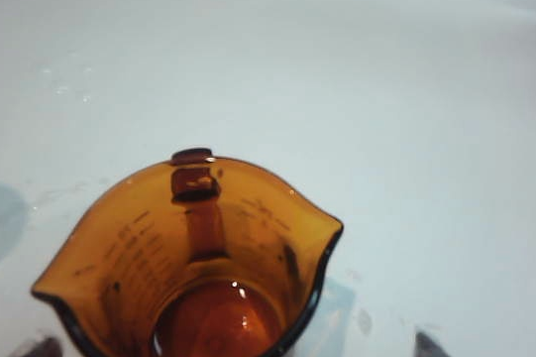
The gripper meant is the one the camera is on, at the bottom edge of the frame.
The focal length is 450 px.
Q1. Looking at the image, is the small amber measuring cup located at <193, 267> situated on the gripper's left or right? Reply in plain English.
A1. Measured against the claw, the small amber measuring cup located at <193, 267> lies left.

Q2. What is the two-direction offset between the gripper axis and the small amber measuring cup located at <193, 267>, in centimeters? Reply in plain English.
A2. The in-plane displacement from the gripper axis to the small amber measuring cup located at <193, 267> amounts to 2.1cm left and 2.6cm down.

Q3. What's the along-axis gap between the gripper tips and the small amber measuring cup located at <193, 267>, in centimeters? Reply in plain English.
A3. The forward distance from the fingertips along the approach axis to the small amber measuring cup located at <193, 267> is 4.8cm.

